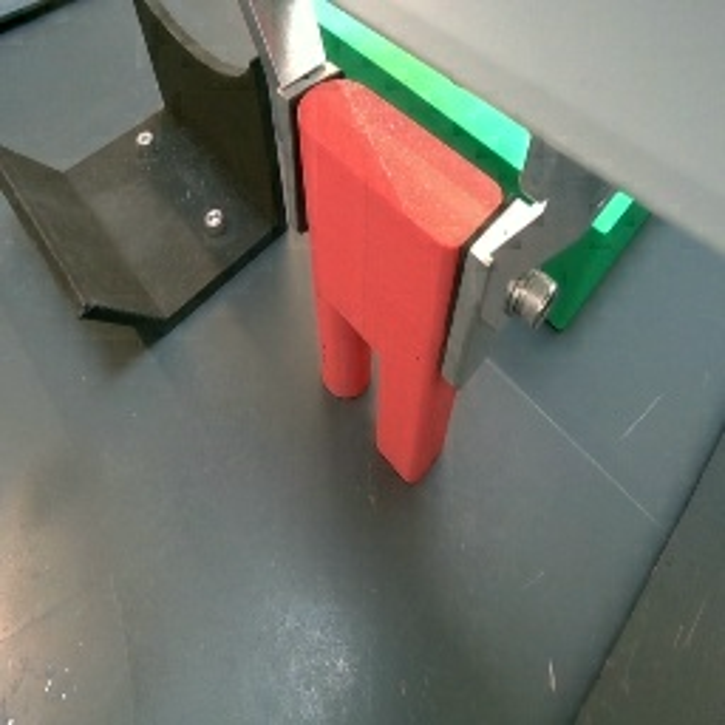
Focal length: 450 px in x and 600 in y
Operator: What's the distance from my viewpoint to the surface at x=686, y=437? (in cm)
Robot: 19.3 centimeters
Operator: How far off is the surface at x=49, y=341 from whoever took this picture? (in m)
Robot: 0.219 meters
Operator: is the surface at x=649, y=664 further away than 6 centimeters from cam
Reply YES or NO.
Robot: YES
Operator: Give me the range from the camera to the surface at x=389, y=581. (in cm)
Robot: 16.9 centimeters
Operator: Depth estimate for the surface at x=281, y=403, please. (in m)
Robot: 0.203 meters
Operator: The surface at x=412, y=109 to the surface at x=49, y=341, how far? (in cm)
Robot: 20.2 centimeters
